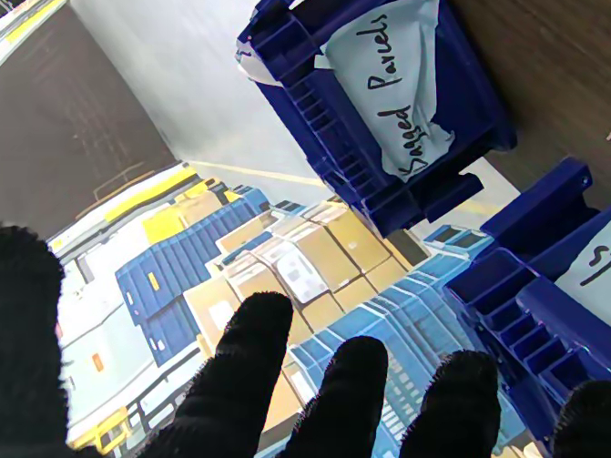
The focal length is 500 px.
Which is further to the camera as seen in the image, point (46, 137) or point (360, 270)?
point (46, 137)

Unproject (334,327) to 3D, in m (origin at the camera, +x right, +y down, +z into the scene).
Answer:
(0.032, 0.108, 0.549)

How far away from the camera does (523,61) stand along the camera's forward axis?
348 millimetres

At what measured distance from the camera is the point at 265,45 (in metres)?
0.37

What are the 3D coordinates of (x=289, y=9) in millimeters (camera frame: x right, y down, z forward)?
(-12, -162, 368)

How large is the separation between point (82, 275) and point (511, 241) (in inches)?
22.61

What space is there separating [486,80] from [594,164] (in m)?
0.10

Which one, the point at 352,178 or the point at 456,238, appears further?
the point at 456,238

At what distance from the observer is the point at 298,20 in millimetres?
362

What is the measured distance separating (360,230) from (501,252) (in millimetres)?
345

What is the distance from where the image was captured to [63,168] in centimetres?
78.9

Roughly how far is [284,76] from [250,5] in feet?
1.73

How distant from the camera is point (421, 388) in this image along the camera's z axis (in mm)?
500

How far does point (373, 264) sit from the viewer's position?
1.929 feet

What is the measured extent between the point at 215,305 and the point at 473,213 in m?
0.33

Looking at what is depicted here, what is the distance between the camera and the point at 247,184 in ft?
2.29

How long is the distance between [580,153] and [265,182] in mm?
420

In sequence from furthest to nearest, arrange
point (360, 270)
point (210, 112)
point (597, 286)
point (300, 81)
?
point (210, 112) > point (360, 270) > point (300, 81) > point (597, 286)

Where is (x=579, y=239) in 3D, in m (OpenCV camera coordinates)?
(0.139, 0.005, 0.254)

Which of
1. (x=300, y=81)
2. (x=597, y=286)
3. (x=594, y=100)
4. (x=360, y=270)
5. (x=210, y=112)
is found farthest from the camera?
(x=210, y=112)

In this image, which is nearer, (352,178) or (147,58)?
(352,178)

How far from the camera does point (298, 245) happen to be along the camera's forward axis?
0.62 metres

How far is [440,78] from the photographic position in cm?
39.1
